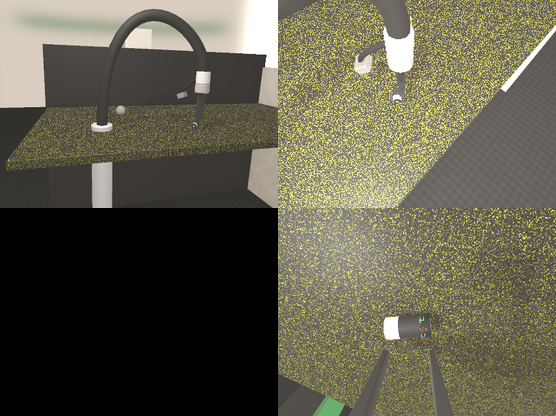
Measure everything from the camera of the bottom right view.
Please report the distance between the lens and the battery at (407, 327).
Somewhere near 12.1cm.
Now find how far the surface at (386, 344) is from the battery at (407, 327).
Best guess: 5.9cm.
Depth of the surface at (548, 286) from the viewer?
12.7cm.
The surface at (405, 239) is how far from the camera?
Roughly 11.1cm.
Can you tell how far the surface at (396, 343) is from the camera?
Depth: 15.9cm.
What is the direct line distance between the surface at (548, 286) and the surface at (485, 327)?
roughly 7.6cm
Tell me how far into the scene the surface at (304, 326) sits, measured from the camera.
Maybe 14.9cm.
